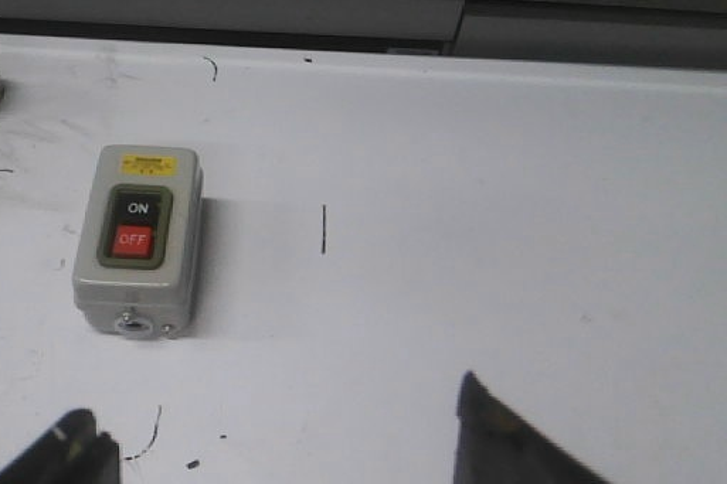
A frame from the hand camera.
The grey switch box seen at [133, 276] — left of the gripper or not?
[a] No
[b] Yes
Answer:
[b] Yes
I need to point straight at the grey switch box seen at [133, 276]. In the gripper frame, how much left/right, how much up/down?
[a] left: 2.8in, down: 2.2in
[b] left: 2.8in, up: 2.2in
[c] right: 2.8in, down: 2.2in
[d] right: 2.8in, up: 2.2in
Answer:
[a] left: 2.8in, down: 2.2in
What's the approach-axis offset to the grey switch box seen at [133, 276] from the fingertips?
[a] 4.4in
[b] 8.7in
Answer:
[b] 8.7in
